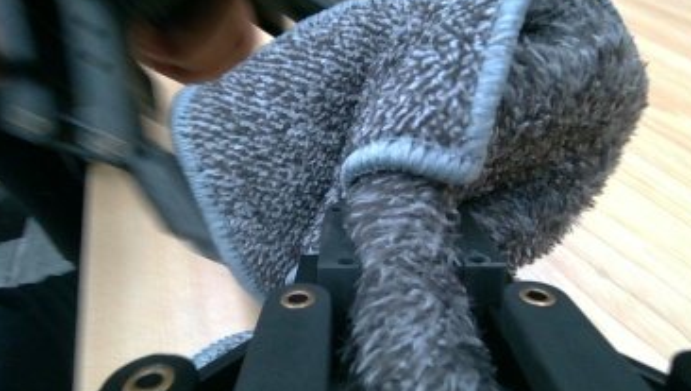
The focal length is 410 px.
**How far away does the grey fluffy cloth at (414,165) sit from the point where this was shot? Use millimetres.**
81

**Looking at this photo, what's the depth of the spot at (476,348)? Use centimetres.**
6.5

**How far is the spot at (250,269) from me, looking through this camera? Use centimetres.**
9.7

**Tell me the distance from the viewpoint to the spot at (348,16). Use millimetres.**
98

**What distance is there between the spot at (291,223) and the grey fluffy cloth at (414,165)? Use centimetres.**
3.4

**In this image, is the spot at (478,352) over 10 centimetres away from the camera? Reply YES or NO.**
NO

